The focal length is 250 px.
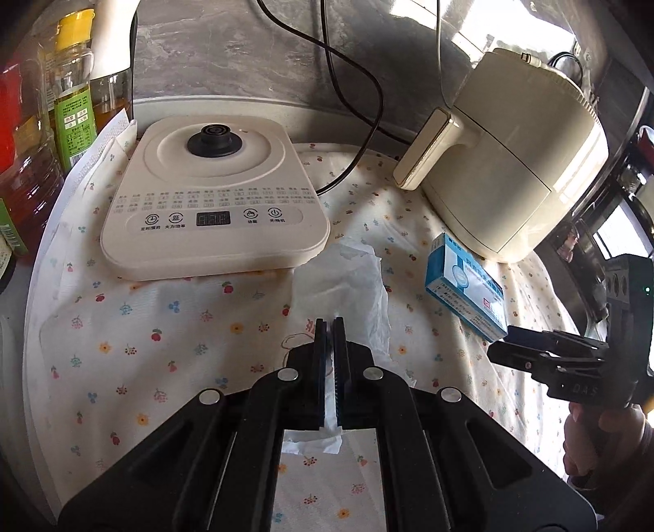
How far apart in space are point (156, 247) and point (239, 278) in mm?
60

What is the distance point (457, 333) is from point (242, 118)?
334 mm

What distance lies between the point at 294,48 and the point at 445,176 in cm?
25.2

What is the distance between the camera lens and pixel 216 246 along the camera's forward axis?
0.146m

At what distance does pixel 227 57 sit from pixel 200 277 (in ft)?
0.862

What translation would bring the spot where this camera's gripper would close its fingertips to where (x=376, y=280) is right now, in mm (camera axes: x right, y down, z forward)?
(28, -25, 5)

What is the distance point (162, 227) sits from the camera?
0.140 m

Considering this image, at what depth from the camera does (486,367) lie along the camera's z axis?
0.186 meters

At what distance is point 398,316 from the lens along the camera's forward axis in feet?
0.627

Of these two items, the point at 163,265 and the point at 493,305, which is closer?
the point at 163,265

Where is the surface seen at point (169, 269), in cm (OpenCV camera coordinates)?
(-9.6, 0.4, 13.3)

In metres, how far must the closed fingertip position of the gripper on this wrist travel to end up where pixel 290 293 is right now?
0.045

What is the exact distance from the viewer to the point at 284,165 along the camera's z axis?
8.79 inches

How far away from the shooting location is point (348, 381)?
0.075 m

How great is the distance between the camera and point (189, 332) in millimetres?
129

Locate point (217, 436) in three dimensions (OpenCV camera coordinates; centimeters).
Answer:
(-3.0, 4.8, 5.2)

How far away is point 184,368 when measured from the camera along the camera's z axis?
4.60 inches

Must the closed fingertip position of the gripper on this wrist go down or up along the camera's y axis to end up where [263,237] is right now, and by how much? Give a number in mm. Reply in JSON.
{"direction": "up", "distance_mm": 51}

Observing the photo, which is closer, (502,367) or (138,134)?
(502,367)

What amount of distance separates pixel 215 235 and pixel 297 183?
0.297ft

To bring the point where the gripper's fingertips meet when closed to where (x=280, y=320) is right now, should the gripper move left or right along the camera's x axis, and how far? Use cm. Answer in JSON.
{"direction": "left", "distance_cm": 2.9}

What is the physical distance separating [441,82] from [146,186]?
43.2 cm

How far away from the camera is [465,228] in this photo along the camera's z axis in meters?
0.269

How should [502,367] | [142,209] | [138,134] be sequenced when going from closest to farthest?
1. [142,209]
2. [502,367]
3. [138,134]

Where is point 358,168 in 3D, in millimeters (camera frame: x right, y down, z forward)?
(40, -117, 300)

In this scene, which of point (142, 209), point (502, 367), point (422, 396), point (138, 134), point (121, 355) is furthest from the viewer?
point (138, 134)

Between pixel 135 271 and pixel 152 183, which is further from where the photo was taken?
pixel 152 183
